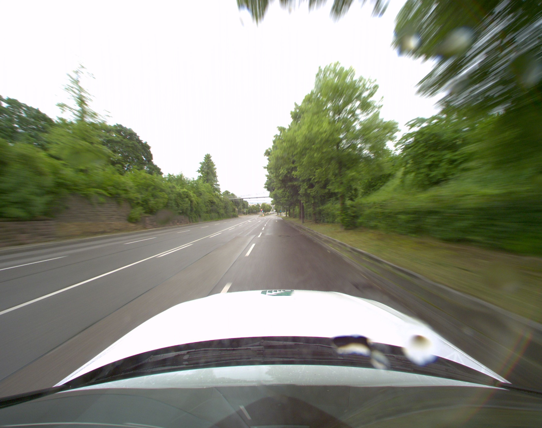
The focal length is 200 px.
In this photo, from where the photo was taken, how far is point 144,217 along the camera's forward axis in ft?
62.6

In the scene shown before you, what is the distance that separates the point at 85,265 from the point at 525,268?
10154 mm

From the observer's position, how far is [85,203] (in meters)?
14.2

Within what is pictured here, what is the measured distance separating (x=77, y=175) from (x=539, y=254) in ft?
72.4

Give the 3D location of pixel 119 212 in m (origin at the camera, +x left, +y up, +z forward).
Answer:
(13.00, 0.04, 17.00)

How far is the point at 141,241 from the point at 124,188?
8.87 m

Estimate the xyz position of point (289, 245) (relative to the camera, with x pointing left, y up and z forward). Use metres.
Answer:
(-0.72, -1.54, 9.67)

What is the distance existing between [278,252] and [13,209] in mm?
11866

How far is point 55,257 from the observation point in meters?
7.39

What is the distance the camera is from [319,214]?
19.3 metres

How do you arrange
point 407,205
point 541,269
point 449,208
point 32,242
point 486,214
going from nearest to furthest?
point 541,269 < point 486,214 < point 449,208 < point 407,205 < point 32,242

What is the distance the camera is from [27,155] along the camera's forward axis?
993 centimetres

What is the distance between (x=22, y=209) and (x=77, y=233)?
3.01m

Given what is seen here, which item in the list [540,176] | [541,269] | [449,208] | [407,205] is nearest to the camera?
[541,269]

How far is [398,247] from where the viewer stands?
593 cm

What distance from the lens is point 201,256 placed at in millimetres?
7421

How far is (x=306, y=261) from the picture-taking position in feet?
20.9

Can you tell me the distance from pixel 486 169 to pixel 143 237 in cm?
1583

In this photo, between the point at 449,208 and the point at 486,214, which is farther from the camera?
the point at 449,208

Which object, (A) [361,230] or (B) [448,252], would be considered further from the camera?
(A) [361,230]

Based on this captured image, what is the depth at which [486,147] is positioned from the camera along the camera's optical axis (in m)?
3.84

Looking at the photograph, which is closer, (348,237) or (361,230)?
(348,237)

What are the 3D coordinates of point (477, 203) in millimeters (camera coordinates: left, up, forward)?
(-4455, 204, 4459)
